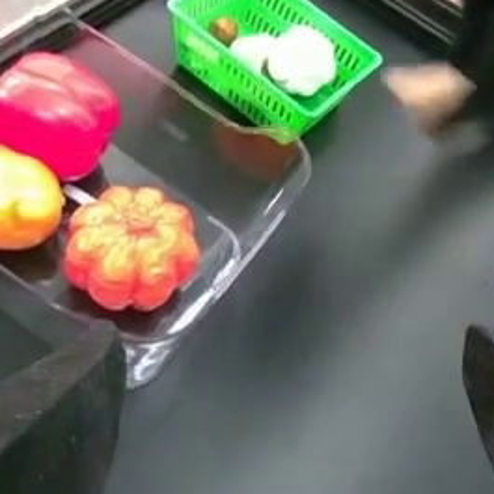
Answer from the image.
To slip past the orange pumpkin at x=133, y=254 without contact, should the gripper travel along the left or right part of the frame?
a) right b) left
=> a) right
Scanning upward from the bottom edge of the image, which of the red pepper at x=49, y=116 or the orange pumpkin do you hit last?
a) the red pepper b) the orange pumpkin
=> a) the red pepper
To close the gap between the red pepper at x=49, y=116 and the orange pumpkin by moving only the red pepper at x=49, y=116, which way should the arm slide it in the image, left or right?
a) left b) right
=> b) right
